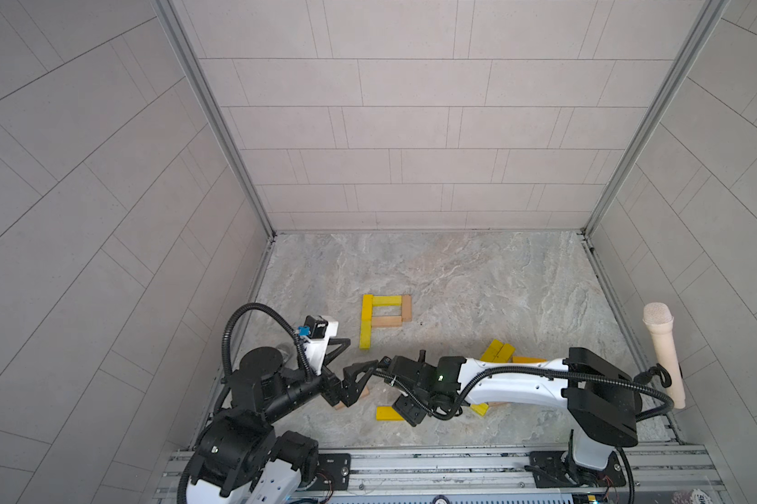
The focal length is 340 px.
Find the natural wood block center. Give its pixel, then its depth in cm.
(407, 298), 103.0 cm
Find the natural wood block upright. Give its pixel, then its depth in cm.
(381, 320), 98.6 cm
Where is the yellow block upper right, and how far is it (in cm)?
(377, 300), 104.1 cm
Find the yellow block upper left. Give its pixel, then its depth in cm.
(366, 299), 102.5 cm
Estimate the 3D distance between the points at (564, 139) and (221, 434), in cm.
106.2
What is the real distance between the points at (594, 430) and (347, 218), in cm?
97.6
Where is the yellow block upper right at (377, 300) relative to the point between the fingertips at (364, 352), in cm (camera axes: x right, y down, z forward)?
-2.4, -4.8, 40.6
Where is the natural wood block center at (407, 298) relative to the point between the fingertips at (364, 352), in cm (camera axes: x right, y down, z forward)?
7.1, -5.5, 39.5
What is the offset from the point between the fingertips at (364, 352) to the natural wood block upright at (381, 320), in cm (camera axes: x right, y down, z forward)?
-0.6, 0.5, 35.2
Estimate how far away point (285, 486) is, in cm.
60.2
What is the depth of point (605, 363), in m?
0.479
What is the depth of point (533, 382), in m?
0.478
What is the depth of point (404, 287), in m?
1.077
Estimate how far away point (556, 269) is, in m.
1.126
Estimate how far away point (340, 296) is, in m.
1.050
